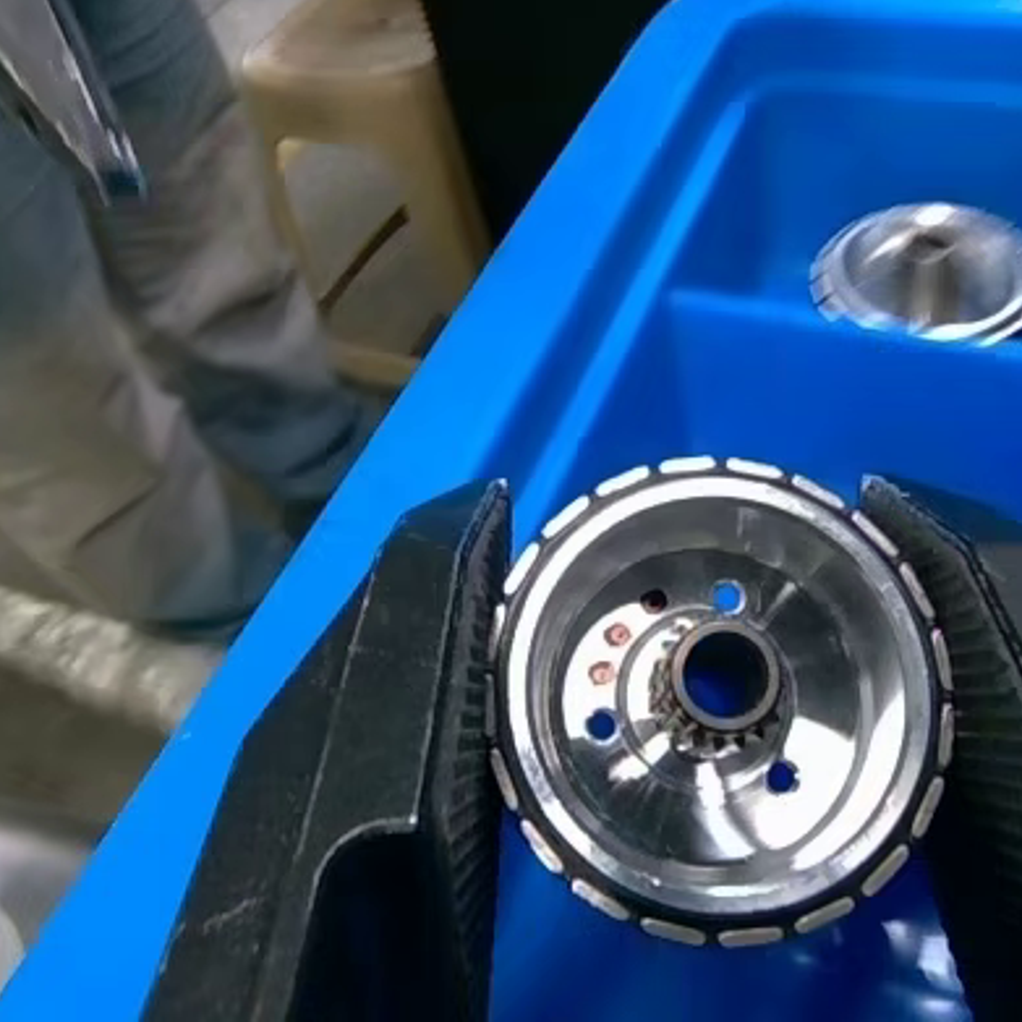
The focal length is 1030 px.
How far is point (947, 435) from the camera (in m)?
0.134
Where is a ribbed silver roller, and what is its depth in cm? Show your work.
Location: (720, 759)
Edges: (716, 942), (728, 461)
Apparent size = sqrt((728 - 716)**2 + (942 - 461)**2) = 481 px
Physical size ~ 3.7 cm
Distance = focal length * physical size / apparent size = 1030 * 3.7 / 481 = 7.9 cm
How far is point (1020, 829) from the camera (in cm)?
6.8
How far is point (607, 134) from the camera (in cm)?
14.3
